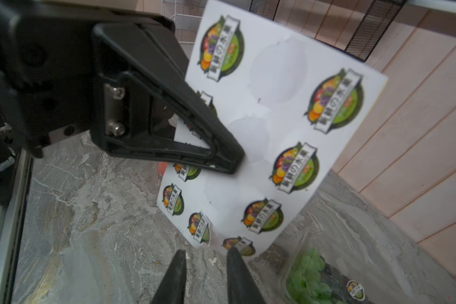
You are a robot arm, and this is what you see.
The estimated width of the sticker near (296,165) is one inch.
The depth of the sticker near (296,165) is three inches.
